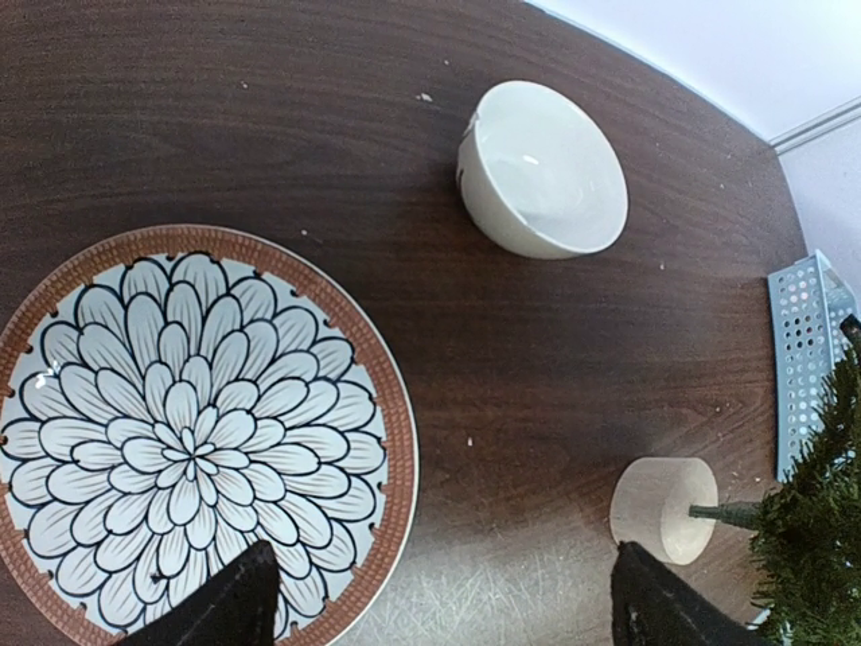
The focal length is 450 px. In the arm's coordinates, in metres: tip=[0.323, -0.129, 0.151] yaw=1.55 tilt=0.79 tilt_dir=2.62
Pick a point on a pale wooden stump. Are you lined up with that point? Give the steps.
Pale wooden stump: pixel (662, 509)
Going straight down, the gripper lands at: (331, 505)
Gap right in the image ≈ 0.207 m
Gap up in the image ≈ -0.017 m
Image right, in the arm's axes = (cos(yaw), sin(yaw)) = (cos(1.55), sin(1.55)) = (0.021, 1.000)
Image up, in the arm's axes = (-sin(yaw), cos(yaw)) = (-1.000, 0.021)
Move = gap right × image right + gap up × image up = 0.207 × (0.021, 1.000) + (-0.017) × (-1.000, 0.021) = (0.021, 0.207) m
Goal = tip + move = (0.323, -0.129) + (0.021, 0.207) = (0.344, 0.078) m
Distance to move = √(0.021² + 0.207²) = 0.208 m
Lined up (within 0.02 m)? 0.208 ≥ 0.02, so no
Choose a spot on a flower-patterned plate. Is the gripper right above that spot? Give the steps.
Flower-patterned plate: pixel (190, 431)
Going straight down, the gripper lands at: (331, 505)
Gap right in the image ≈ -0.071 m
Gap up in the image ≈ 0.031 m
Image right, in the arm's axes = (cos(yaw), sin(yaw)) = (cos(1.55), sin(1.55)) = (0.021, 1.000)
Image up, in the arm's axes = (-sin(yaw), cos(yaw)) = (-1.000, 0.021)
Move = gap right × image right + gap up × image up = -0.071 × (0.021, 1.000) + 0.031 × (-1.000, 0.021) = (-0.032, -0.070) m
Goal = tip + move = (0.323, -0.129) + (-0.032, -0.070) = (0.291, -0.199) m
Distance to move = √((-0.032)² + (-0.070)²) = 0.077 m
Lined up (within 0.02 m)? 0.077 ≥ 0.02, so no
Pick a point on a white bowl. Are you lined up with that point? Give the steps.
White bowl: pixel (545, 167)
Going straight down, the gripper lands at: (331, 505)
Gap right in the image ≈ 0.128 m
Gap up in the image ≈ 0.216 m
Image right, in the arm's axes = (cos(yaw), sin(yaw)) = (cos(1.55), sin(1.55)) = (0.021, 1.000)
Image up, in the arm's axes = (-sin(yaw), cos(yaw)) = (-1.000, 0.021)
Move = gap right × image right + gap up × image up = 0.128 × (0.021, 1.000) + 0.216 × (-1.000, 0.021) = (-0.213, 0.133) m
Goal = tip + move = (0.323, -0.129) + (-0.213, 0.133) = (0.110, 0.004) m
Distance to move = √((-0.213)² + 0.133²) = 0.251 m
Lined up (within 0.02 m)? 0.251 ≥ 0.02, so no
